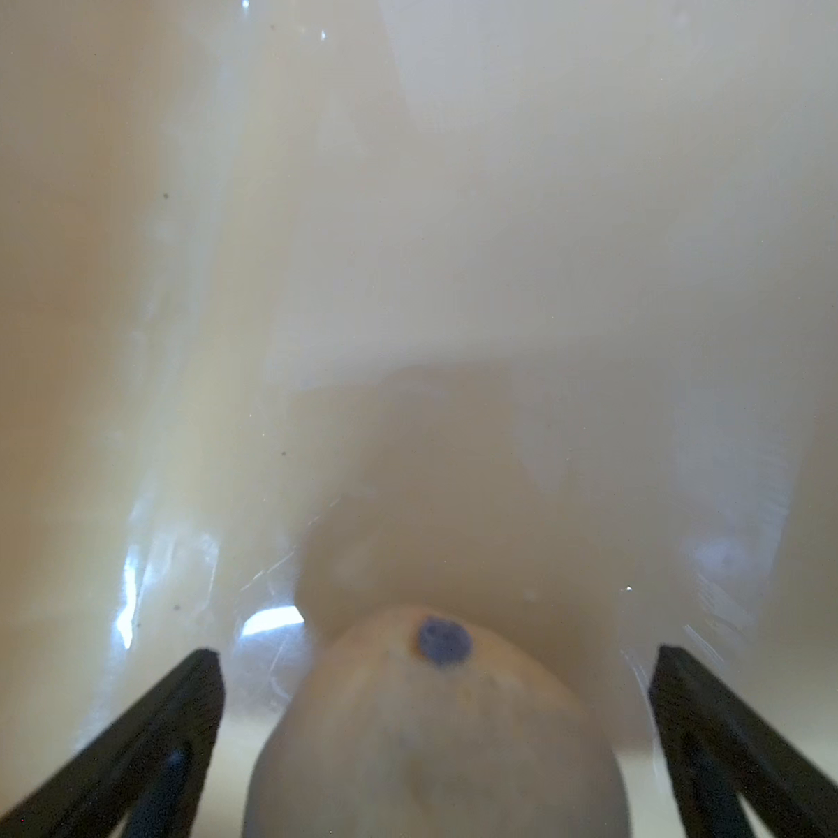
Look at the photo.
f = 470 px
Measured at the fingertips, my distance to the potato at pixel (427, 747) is 2.0 cm.
